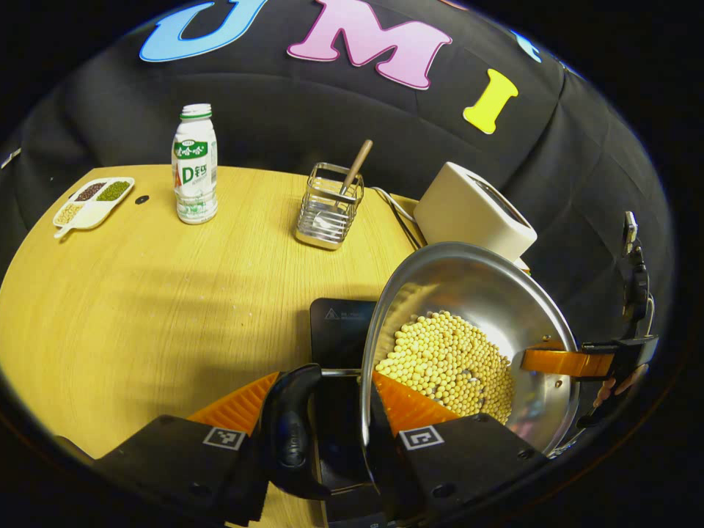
Which one is farther, camera-wise: the spot at x=474, y=215 or the spot at x=510, y=274?
1) the spot at x=474, y=215 2) the spot at x=510, y=274
-> 1
From the camera, how far is the spot at x=260, y=339?
1) 103 mm 2) 973 mm 3) 460 mm 4) 218 mm
-> 4
Any idea how far the pot at x=477, y=322 is from the spot at x=236, y=106?
1) 629 mm 2) 1007 mm 3) 393 mm
-> 1
